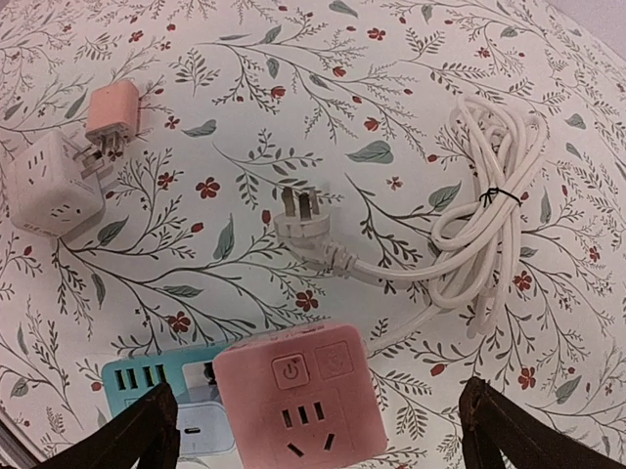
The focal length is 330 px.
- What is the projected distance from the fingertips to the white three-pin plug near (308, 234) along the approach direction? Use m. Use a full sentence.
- Depth-wise, along the approach, the white three-pin plug near (308, 234) lies in front of the fingers by 0.112 metres.
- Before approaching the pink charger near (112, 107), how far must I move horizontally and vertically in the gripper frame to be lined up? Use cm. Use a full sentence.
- The alignment correction needed for the pink charger near (112, 107) in the gripper's own frame is 15.6 centimetres left and 8.5 centimetres up.
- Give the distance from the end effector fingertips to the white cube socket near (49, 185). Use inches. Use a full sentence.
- The gap between the jaw tips and the white cube socket near (49, 185) is about 8.2 inches.
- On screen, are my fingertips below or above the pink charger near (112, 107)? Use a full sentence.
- The fingertips appear below the pink charger near (112, 107) in the 2D image.
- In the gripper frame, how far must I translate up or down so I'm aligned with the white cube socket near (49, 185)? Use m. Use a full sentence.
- In the end effector's frame, the vertical correction needed to align with the white cube socket near (49, 185) is 0.044 metres up.
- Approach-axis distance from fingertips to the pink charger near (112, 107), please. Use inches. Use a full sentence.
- In the pointing direction, the distance still to close between the jaws and the pink charger near (112, 107) is 6.8 inches.
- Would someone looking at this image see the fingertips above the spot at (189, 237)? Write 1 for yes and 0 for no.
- 0.
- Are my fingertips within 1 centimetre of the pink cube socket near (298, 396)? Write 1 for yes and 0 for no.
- 0
